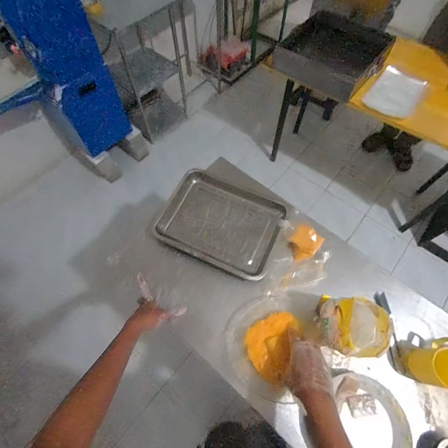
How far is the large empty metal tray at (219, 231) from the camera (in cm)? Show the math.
Edges: (168, 200), (273, 247)
True size ≈ 34.2 cm
Apparent size = sqrt((273 - 168)^2 + (247 - 200)^2) = 115 px
Focal length ≈ 260 px
Distance from the camera = focal length * true size / apparent size = 260 * 34.2 / 115 = 77.3 cm
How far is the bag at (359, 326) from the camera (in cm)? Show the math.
Edges: (317, 325), (393, 325)
True size ≈ 17.1 cm
Apparent size = 393 - 317 = 76 px
Distance from the camera = focal length * true size / apparent size = 260 * 17.1 / 76 = 58.5 cm
